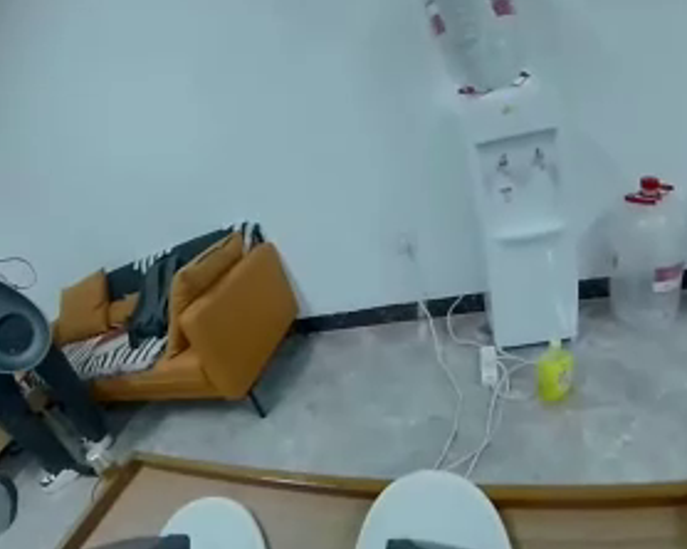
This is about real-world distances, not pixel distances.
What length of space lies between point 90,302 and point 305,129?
162.1 cm

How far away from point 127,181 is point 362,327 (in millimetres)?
1434

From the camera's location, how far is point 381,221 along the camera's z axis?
5.233ft

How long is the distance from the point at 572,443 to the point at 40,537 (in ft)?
6.91

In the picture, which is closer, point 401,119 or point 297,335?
point 401,119

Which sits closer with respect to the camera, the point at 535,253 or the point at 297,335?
the point at 535,253

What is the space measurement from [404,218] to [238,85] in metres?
0.86

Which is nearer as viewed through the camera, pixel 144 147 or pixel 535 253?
pixel 535 253

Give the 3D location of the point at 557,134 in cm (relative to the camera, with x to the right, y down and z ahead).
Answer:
(61.6, -41.9, 103.6)

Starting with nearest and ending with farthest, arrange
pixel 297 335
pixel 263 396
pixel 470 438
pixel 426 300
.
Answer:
pixel 470 438 → pixel 263 396 → pixel 426 300 → pixel 297 335

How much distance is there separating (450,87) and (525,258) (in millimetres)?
641

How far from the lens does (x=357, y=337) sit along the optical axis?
175.8cm

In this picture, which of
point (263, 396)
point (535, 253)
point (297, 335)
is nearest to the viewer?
point (535, 253)

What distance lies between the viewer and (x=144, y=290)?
5.638 feet

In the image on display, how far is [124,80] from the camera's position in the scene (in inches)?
59.99

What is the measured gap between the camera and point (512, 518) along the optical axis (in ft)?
0.71

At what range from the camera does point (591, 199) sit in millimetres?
1309

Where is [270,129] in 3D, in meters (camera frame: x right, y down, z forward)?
(-0.285, -0.607, 1.522)

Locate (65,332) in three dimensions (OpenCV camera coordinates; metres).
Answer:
(-1.807, 0.303, 1.985)

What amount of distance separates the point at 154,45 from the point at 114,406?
1.95 metres

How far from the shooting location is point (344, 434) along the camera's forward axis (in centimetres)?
120.6

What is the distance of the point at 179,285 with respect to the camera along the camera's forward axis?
1222 mm

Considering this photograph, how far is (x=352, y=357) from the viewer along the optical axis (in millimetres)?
1624
